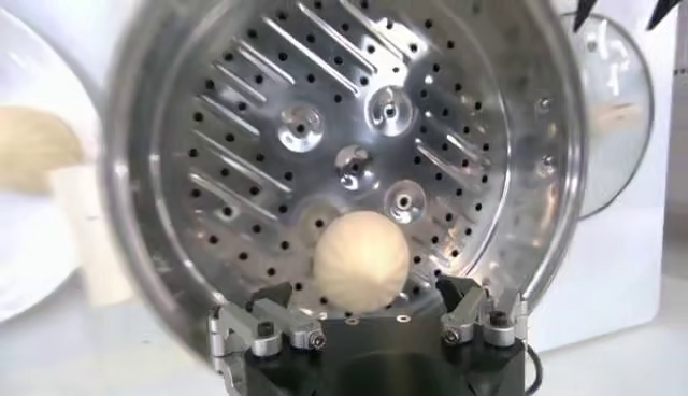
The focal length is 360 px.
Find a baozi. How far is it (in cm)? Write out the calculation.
Pixel: (361, 260)
Opposite edges: (313, 262), (410, 262)
Apparent span = 410 - 313 = 97 px
Real span ≈ 7.0 cm
Depth = focal length × real span / apparent span = 360 × 7.0 / 97 = 26.0 cm
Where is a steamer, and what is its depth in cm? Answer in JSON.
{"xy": [483, 130], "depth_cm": 30.0}
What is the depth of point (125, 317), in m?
0.40
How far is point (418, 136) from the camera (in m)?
0.29
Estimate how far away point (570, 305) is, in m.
0.56
